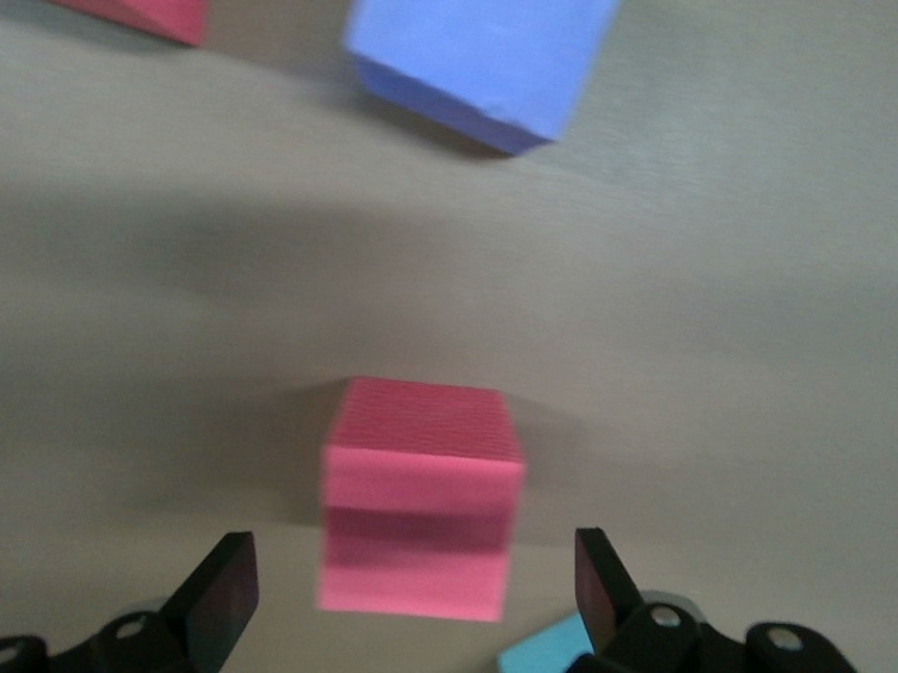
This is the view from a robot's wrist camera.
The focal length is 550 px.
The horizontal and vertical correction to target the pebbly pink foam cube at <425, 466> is 0 centimetres right and 2 centimetres up.
